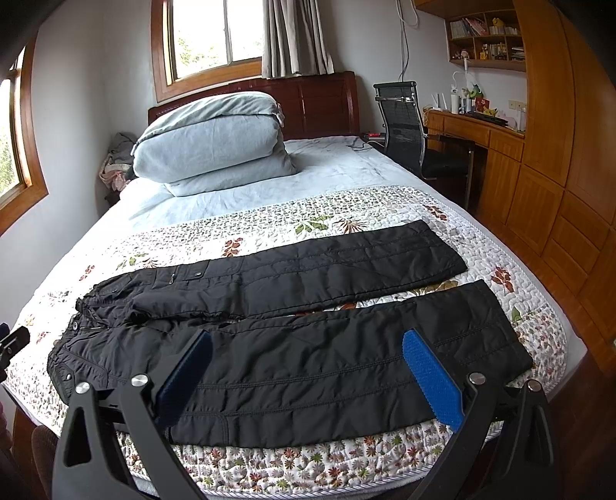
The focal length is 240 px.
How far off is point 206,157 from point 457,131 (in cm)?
193.5

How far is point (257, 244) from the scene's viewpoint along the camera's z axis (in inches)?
24.45

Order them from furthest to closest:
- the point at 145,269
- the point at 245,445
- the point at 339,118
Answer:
the point at 339,118 > the point at 145,269 > the point at 245,445

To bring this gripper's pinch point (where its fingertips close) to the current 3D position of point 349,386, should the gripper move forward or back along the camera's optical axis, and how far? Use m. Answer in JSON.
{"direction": "forward", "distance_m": 0.156}

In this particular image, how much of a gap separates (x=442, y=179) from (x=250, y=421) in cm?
161.7

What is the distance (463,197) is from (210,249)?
1.631 meters

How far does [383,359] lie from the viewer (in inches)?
12.13

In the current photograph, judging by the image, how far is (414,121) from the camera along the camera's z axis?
108.6 centimetres

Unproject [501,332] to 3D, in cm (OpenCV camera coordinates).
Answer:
(31.7, 11.4, 28.3)

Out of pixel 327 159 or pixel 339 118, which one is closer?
pixel 327 159

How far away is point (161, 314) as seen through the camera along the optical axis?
1.300 feet

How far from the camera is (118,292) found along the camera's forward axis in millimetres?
475

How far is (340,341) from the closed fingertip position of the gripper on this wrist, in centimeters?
23.5

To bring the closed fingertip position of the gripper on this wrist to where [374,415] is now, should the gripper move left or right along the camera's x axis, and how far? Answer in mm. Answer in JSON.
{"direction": "right", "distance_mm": 81}

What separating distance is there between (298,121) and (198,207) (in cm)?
130.7

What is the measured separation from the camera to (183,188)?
99.9 cm

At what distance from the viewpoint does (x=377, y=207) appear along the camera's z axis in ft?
2.266

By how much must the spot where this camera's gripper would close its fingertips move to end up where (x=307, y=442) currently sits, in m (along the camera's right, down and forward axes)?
(-0.003, 0.183, 0.101)

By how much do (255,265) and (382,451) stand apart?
44.0 centimetres

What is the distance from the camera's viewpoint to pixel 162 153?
2.758ft

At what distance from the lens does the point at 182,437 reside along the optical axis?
0.228 m

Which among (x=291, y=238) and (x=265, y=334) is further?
(x=291, y=238)

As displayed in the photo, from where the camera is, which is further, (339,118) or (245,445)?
(339,118)

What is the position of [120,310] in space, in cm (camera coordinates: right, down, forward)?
(-44.6, 11.1, 42.4)

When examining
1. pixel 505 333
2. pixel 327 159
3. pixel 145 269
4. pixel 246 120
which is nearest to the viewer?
pixel 505 333

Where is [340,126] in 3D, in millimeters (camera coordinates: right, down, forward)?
(276, -1175, 1781)

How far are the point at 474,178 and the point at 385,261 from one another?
171.1 centimetres
